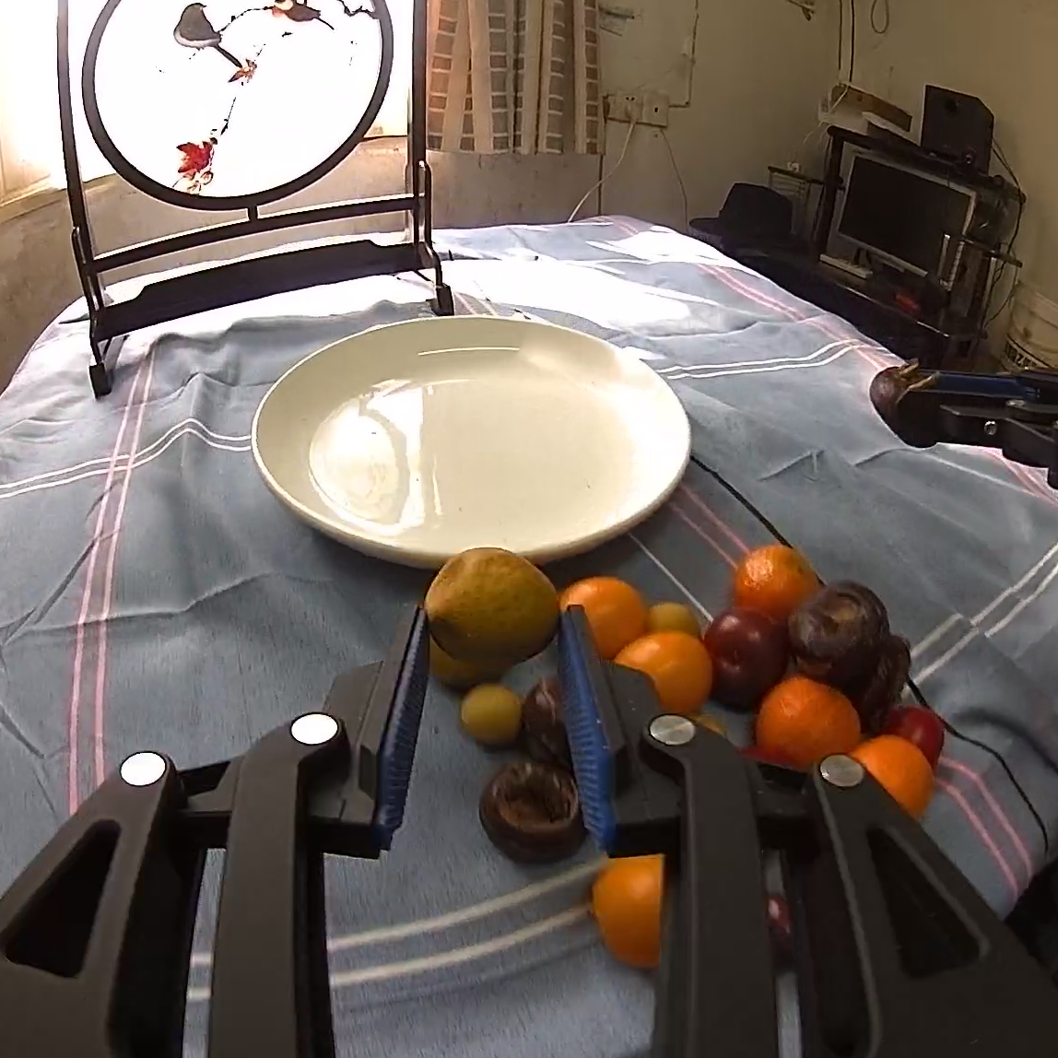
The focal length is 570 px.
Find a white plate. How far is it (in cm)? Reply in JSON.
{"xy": [405, 514], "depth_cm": 29.1}
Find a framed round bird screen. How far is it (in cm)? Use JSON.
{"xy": [240, 72], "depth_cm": 37.7}
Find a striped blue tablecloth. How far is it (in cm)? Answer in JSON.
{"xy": [37, 616], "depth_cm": 22.1}
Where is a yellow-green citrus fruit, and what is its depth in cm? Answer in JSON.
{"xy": [492, 605], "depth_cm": 11.3}
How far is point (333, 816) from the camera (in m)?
0.061
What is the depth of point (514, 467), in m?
0.327
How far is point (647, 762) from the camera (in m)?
0.070
